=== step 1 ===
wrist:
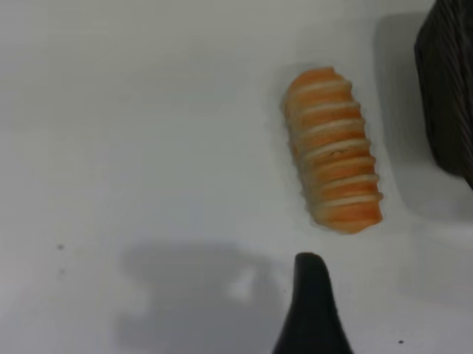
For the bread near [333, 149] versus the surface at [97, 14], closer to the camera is the bread near [333, 149].
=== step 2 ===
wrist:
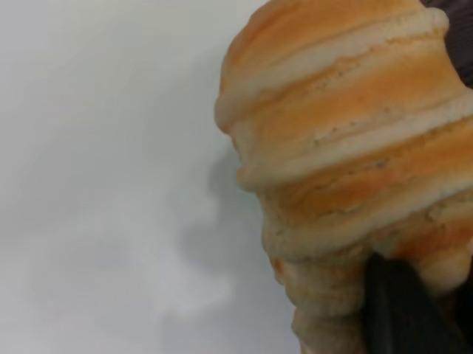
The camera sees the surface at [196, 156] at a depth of 28.4 centimetres.
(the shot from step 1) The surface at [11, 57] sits 38.5 centimetres from the camera.
